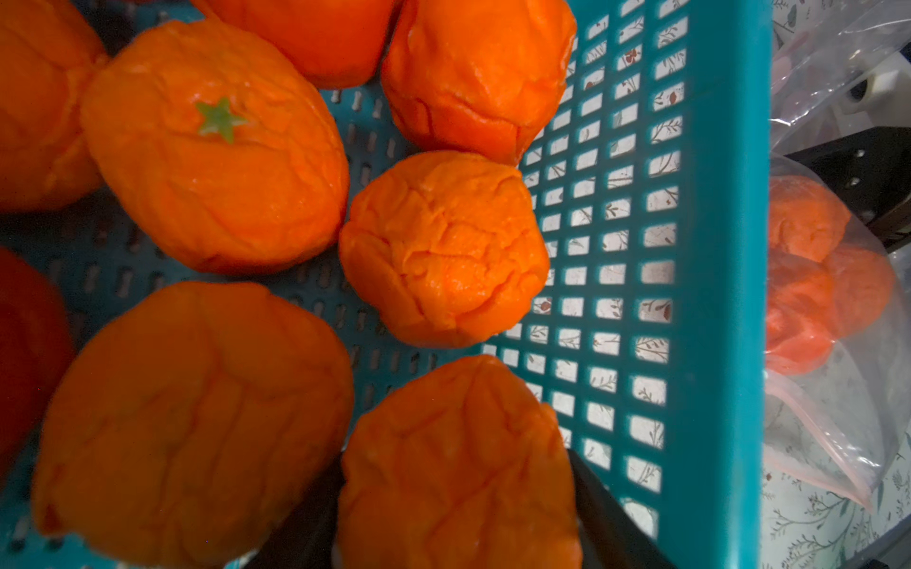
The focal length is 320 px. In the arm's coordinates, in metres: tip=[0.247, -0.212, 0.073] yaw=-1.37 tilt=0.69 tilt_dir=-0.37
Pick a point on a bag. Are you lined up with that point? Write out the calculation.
Bag: pixel (821, 305)
Going straight down, the gripper lands at: (456, 464)
Gap right in the image ≈ 0.216 m
Gap up in the image ≈ 0.047 m
Image right, in the arm's axes = (cos(yaw), sin(yaw)) = (cos(-1.37), sin(-1.37)) = (0.199, -0.980)
Image up, in the arm's axes = (-sin(yaw), cos(yaw)) = (0.980, 0.199)
Move = gap right × image right + gap up × image up = 0.216 × (0.199, -0.980) + 0.047 × (0.980, 0.199) = (0.089, -0.202) m
Goal = tip + move = (0.247, -0.212) + (0.089, -0.202) = (0.336, -0.414) m
Distance to move = √(0.089² + (-0.202)²) = 0.221 m
Lined up (within 0.02 m)? 0.221 ≥ 0.02, so no
